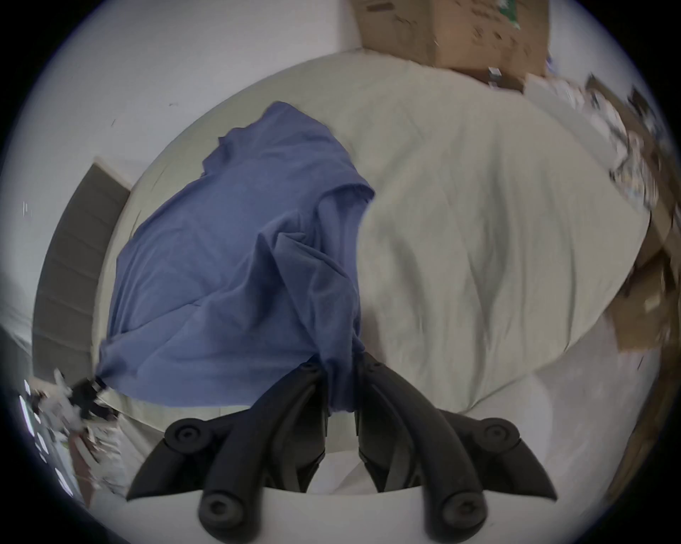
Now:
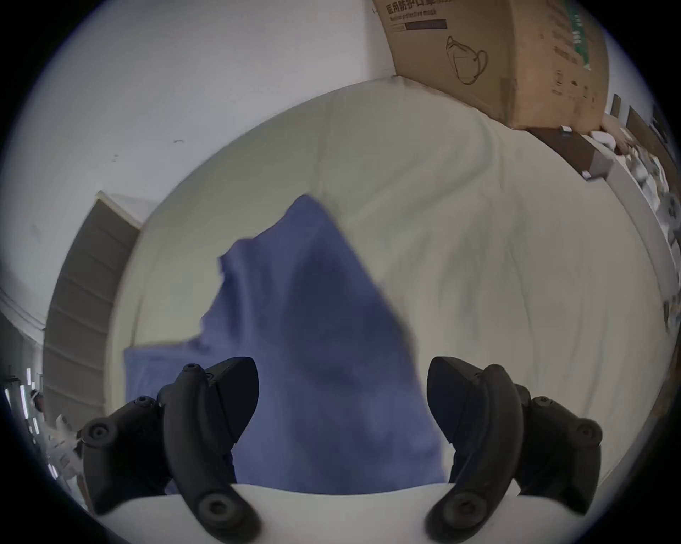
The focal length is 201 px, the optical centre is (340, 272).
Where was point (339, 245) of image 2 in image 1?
[294, 111]
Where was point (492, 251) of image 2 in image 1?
[381, 96]
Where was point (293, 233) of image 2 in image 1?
[268, 115]
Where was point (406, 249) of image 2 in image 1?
[330, 103]
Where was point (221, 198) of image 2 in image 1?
[215, 125]
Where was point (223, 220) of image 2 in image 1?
[219, 131]
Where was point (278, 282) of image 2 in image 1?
[256, 132]
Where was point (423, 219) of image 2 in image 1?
[342, 94]
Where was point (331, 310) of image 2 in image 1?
[285, 128]
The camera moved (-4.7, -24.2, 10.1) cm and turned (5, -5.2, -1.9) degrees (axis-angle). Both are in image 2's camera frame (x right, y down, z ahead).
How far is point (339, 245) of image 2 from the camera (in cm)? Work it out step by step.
Same point in image 1: (294, 111)
Lens distortion: too large to triangulate
Depth ≈ 21.4 cm
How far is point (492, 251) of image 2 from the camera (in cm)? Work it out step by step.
Same point in image 1: (381, 96)
Lens distortion: too large to triangulate
Depth ≈ 15.7 cm
